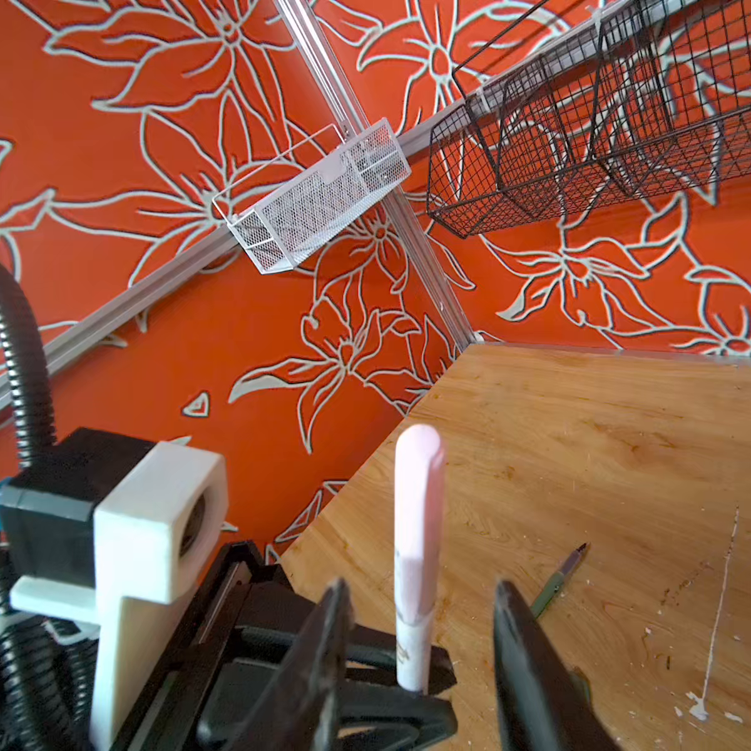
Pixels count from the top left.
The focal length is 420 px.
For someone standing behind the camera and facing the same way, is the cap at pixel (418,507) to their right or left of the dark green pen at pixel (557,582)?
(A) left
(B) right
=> A
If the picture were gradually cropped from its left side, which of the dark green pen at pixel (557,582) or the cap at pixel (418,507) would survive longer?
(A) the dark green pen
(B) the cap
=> A
